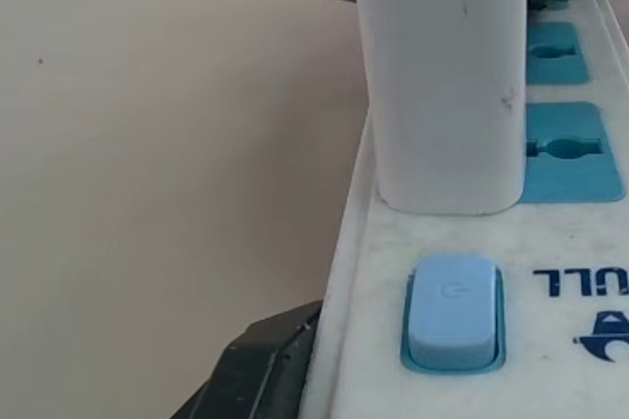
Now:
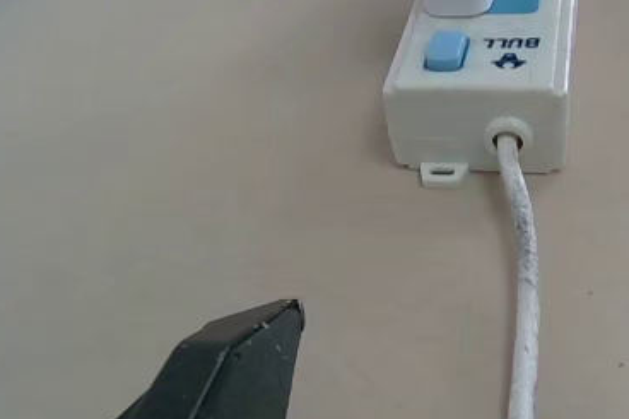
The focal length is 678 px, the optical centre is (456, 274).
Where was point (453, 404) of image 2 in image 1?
out of view
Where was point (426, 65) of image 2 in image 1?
moved
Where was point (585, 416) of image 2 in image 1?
out of view
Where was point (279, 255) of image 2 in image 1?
out of view
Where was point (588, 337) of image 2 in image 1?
out of view
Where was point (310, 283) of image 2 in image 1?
out of view
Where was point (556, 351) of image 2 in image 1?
out of view
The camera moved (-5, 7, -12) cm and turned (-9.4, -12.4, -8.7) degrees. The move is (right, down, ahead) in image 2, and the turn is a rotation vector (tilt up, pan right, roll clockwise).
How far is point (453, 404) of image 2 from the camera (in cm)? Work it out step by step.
Same point in image 1: out of view, so can't triangulate
Depth ≈ 17.0 cm
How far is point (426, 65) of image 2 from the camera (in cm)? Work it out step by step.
Same point in image 1: it moved, so can't triangulate
Depth ≈ 21.0 cm
